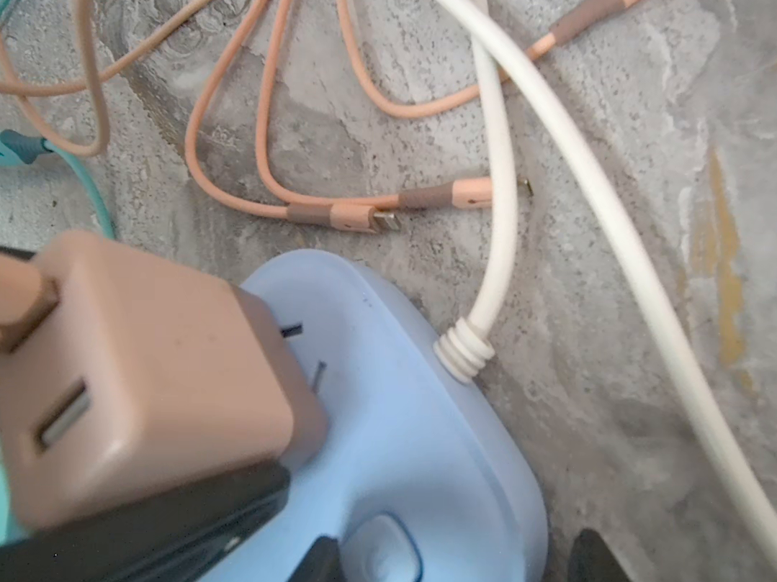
> What horizontal direction, left or right, takes the pale blue socket at 422,447 to the pink plug at 145,379 in this picture?
left
> For a robot that picked up the button at 384,562, which way would it carry it to reach the empty port at 62,420, left or right in the frame?
left
> If the robot picked up the pale blue socket at 422,447 and carried it to the pink plug at 145,379, would that object end up farther from the camera or closer to it than where it started?
closer
> If the pale blue socket at 422,447 were slid to the button at 384,562, which way would it move in the image, down or up?
down
> What depth direction, closer to the camera or farther from it, takes the empty port at 62,420 to the pale blue socket at 422,447?
farther
> The button at 384,562 stays where it is. Does the empty port at 62,420 need to move up or down in the image to get there?
down
